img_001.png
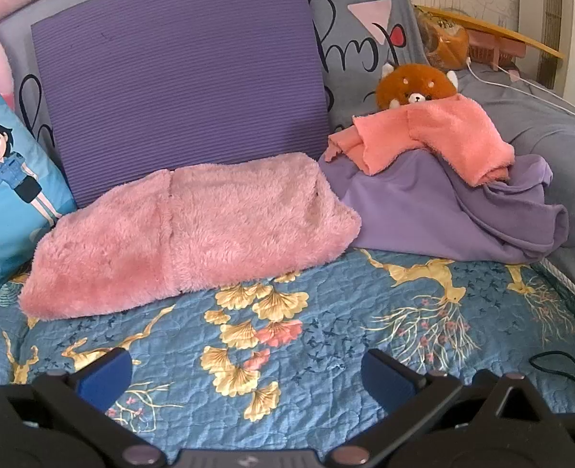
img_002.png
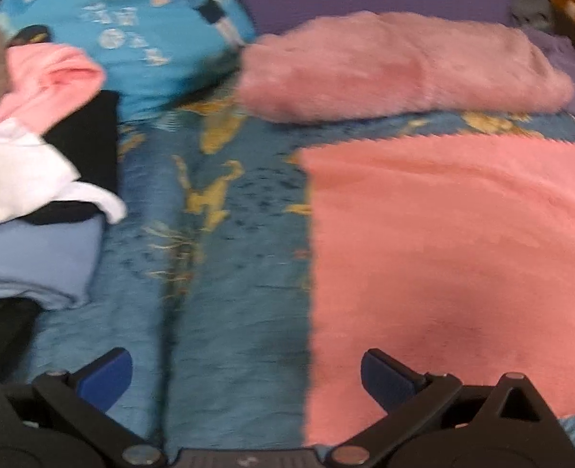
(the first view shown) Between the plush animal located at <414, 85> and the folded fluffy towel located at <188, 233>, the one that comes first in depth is the folded fluffy towel.
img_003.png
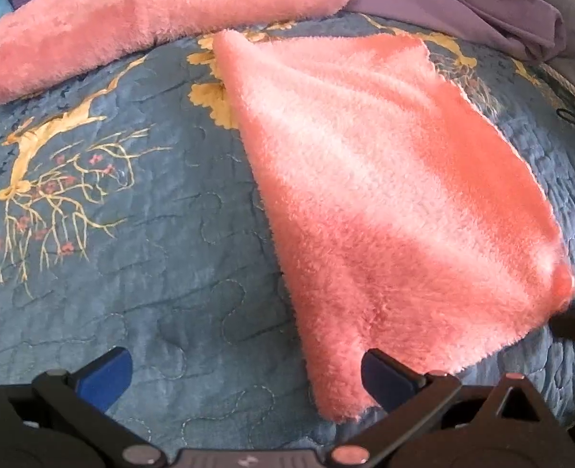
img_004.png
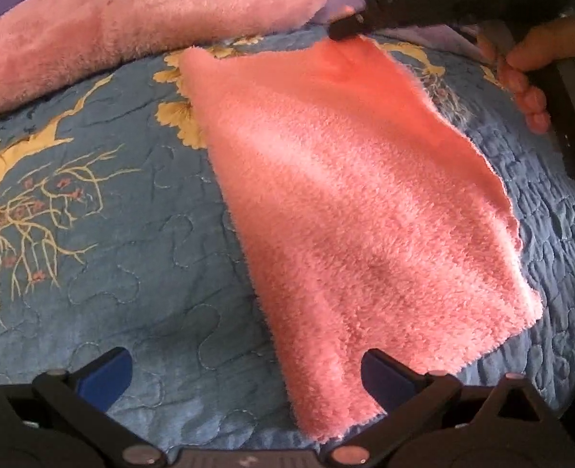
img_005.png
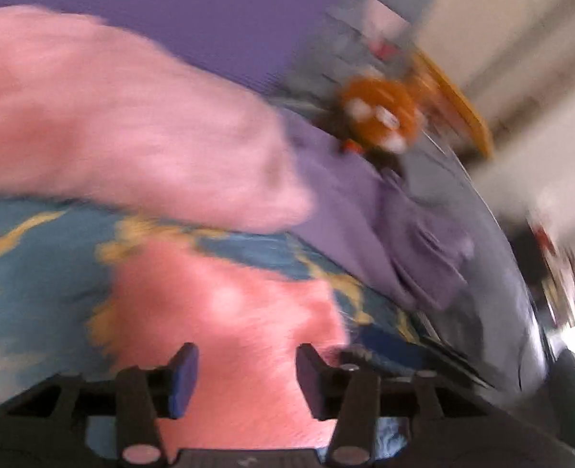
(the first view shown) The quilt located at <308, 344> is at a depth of thirty-seven centimetres.
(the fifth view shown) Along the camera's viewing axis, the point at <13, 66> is eighteen centimetres out.
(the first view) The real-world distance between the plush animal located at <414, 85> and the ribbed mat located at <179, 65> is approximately thirty-nine centimetres.
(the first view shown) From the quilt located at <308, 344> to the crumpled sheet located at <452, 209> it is thirty centimetres.
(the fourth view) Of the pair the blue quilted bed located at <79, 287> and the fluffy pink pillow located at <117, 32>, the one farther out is the fluffy pink pillow.
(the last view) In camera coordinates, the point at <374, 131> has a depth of fifty-four centimetres.
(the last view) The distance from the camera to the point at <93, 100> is twenty-two centimetres.
